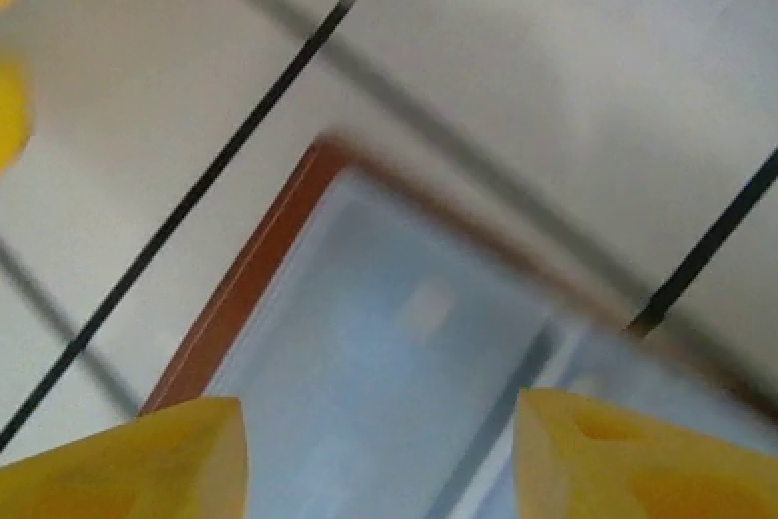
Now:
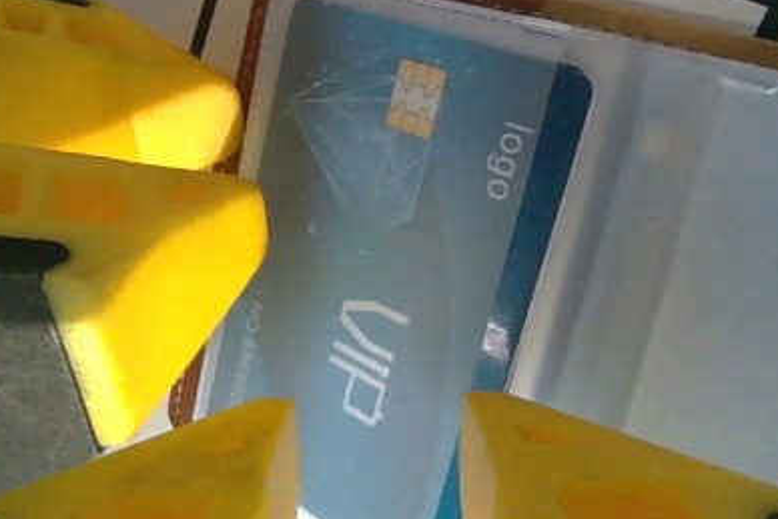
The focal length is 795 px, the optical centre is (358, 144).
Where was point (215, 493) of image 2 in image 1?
on the gripper
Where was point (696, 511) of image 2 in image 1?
on the gripper
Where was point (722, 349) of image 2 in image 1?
out of view
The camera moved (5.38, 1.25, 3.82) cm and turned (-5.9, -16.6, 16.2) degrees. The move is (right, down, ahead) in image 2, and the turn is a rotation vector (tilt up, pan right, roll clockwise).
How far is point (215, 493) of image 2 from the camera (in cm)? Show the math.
Same point in image 1: it moves with the camera, so can't triangulate
Depth by eye ≈ 6.8 cm
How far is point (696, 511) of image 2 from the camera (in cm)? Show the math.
Same point in image 1: it moves with the camera, so can't triangulate
Depth by eye ≈ 6.4 cm
